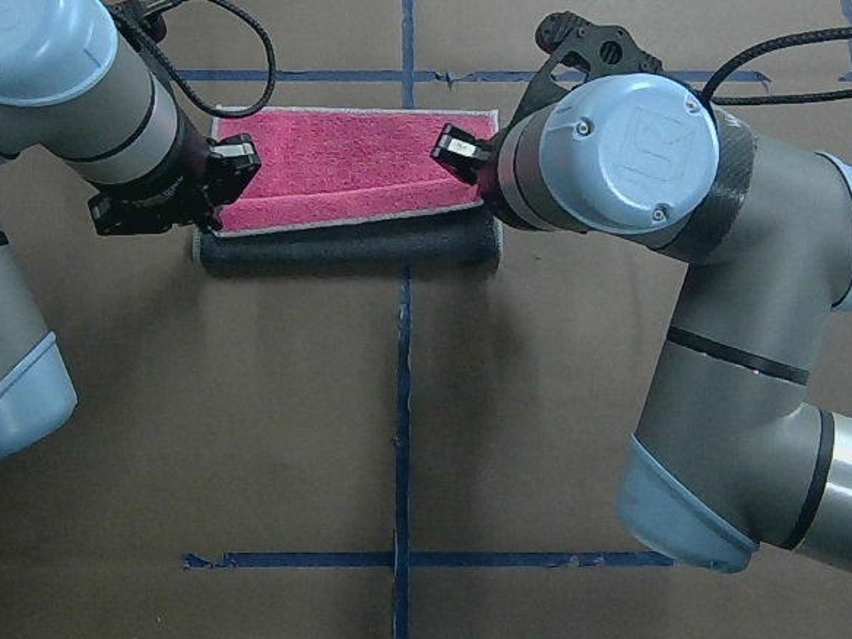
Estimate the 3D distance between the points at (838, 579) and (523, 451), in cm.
24.8
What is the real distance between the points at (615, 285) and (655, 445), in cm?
31.3
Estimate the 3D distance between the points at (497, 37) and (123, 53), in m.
0.425
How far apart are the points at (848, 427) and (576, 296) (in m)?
0.326
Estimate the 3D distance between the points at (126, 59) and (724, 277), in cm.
33.6
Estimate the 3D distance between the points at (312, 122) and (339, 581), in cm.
37.1
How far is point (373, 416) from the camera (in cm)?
79.0
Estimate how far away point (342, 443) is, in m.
0.787
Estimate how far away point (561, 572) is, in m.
0.756
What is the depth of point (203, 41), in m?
0.904
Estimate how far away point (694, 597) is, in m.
0.749
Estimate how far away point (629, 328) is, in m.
0.819
